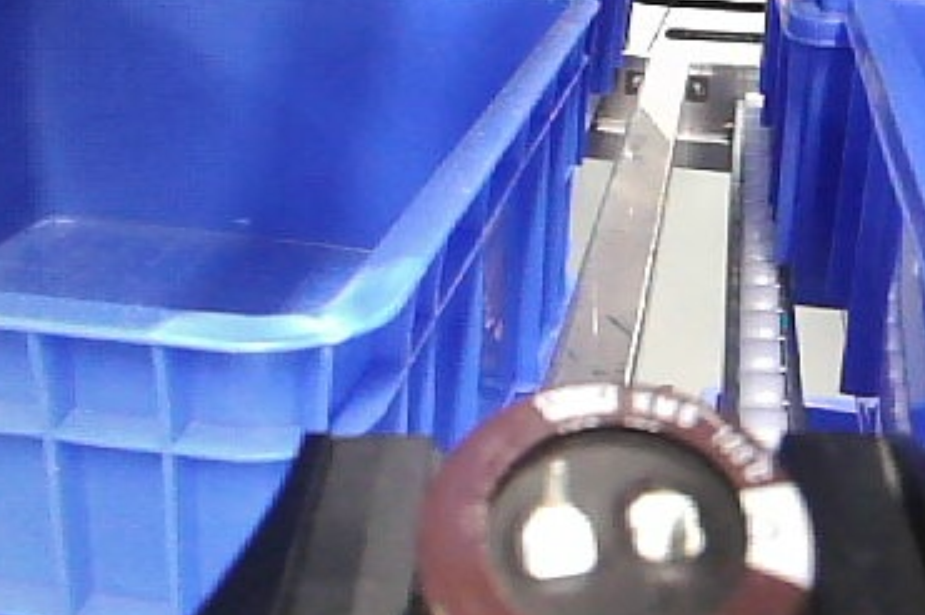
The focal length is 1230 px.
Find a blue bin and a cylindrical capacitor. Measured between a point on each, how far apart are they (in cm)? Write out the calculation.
Blue bin: pixel (158, 216), depth ≈ 68.7 cm
Cylindrical capacitor: pixel (618, 558), depth ≈ 8.4 cm
Gap in the image plane ≈ 24.6 cm
Depth gap = 68.7 − 8.4 = 60.3 cm
Straight-line distance = √(gap in the image plane² + depth gap²) = √(24.6² + 60.3²) = 65.1 cm
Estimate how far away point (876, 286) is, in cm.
51.3
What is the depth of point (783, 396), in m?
0.598
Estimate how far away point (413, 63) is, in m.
0.639
